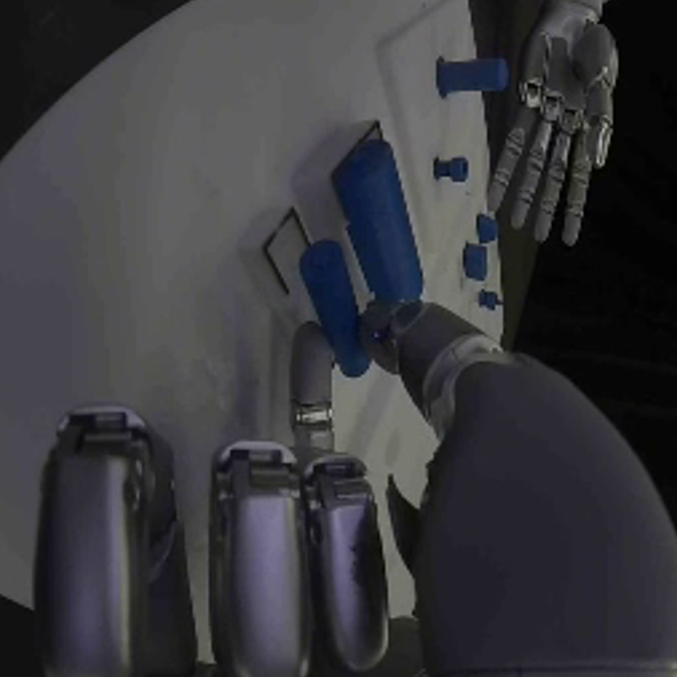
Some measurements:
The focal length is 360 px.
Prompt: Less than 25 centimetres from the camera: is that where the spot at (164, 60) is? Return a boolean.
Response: true

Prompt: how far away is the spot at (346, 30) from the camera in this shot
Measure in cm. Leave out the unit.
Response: 15.5

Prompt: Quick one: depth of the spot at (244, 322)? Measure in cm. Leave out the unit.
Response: 13.8

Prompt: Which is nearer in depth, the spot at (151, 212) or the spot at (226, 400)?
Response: spot at (151, 212)

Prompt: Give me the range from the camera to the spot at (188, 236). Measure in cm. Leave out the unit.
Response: 11.8

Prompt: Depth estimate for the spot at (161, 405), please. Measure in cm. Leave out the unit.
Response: 11.4

